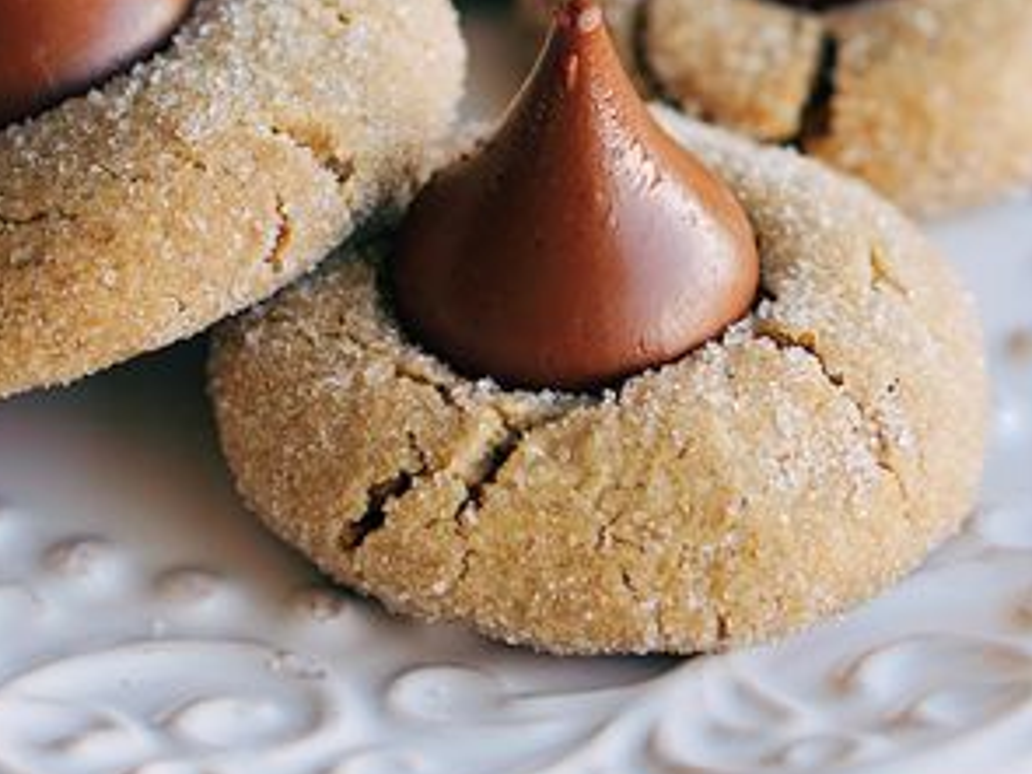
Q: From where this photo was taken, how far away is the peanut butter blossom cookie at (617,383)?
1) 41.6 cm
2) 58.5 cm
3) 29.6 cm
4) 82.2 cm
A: 3) 29.6 cm
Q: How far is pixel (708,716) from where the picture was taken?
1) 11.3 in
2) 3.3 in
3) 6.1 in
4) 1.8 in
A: 1) 11.3 in
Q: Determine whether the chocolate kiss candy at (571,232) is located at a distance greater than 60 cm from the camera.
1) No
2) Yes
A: 1) No
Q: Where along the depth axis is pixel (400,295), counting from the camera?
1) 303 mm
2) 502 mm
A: 1) 303 mm
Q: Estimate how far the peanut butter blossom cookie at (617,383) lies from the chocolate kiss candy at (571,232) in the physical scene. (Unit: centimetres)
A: 1.1 cm
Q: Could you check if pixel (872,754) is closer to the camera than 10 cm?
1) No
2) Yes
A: 1) No
